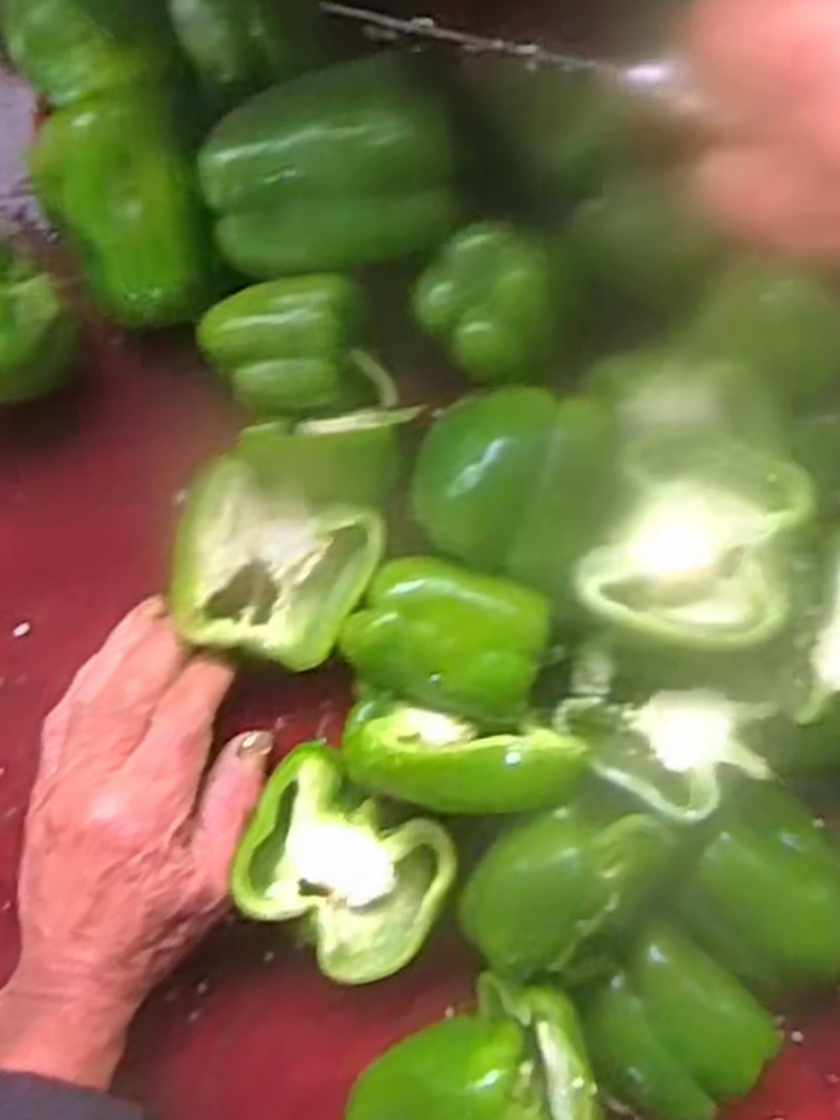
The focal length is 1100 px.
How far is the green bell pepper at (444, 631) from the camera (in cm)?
45.2
